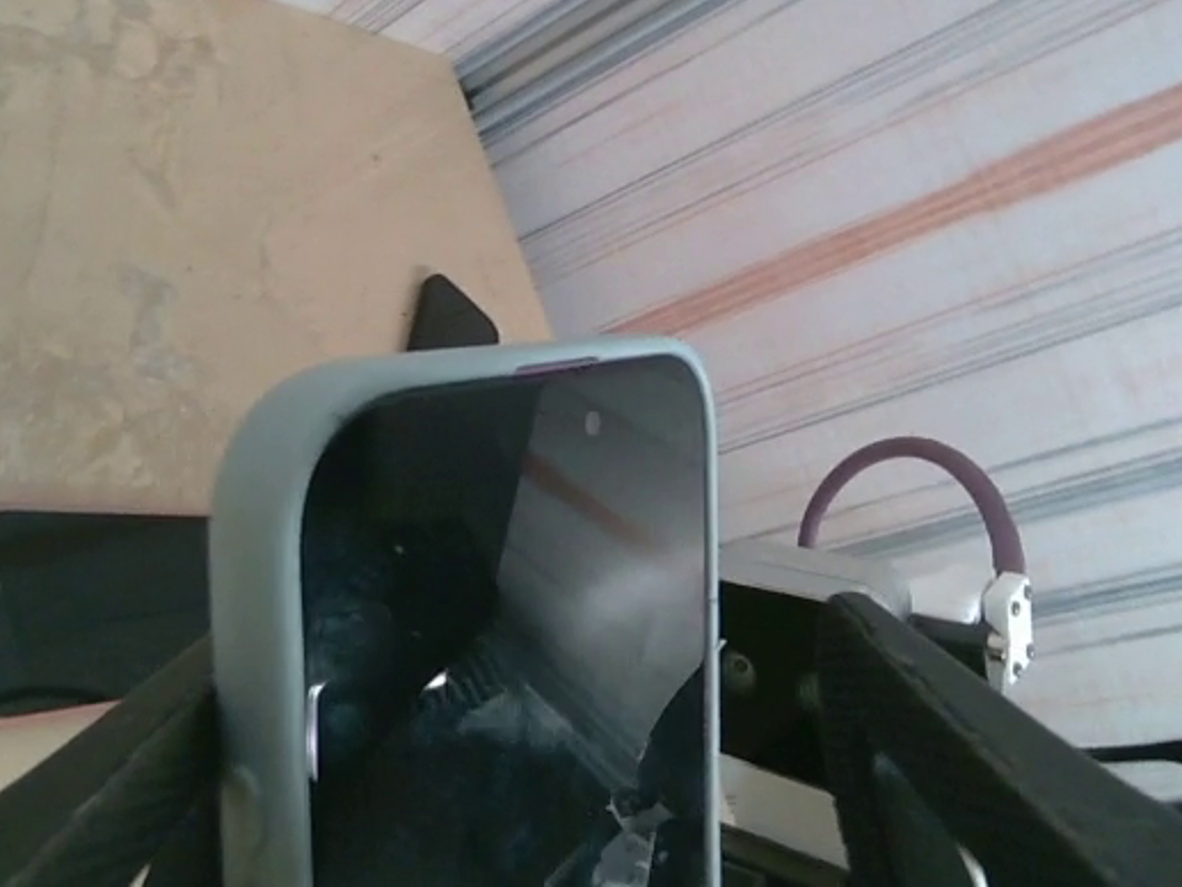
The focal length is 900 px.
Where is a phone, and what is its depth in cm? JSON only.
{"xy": [74, 600], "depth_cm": 32.2}
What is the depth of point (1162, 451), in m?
0.606
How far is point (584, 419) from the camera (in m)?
0.098
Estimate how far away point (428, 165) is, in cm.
66.5
